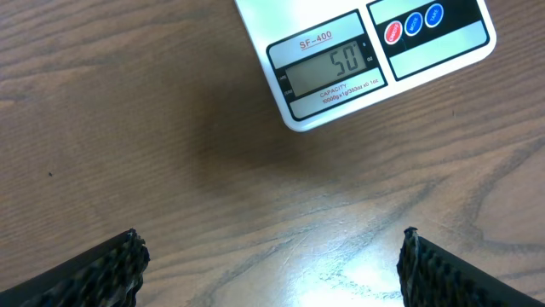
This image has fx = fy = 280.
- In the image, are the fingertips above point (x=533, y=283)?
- Yes.
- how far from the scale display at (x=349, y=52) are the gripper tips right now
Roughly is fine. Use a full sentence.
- Measured at the fingertips, my distance to the scale display at (x=349, y=52) is 14 cm.
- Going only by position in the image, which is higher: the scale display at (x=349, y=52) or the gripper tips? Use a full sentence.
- The scale display at (x=349, y=52) is higher in the image.
